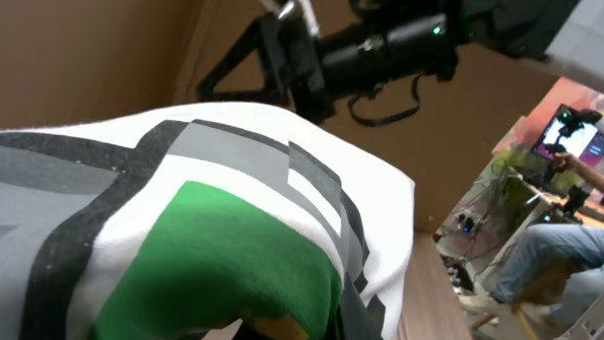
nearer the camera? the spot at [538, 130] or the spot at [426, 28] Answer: The spot at [426, 28] sits closer.
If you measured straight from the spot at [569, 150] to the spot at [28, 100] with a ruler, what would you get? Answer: They're about 7.3 feet apart.
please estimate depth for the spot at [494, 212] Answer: Somewhere near 7.3 feet.
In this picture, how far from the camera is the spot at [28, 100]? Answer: It's about 1.5 feet away.
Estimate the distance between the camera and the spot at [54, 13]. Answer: Close to 1.4 feet.
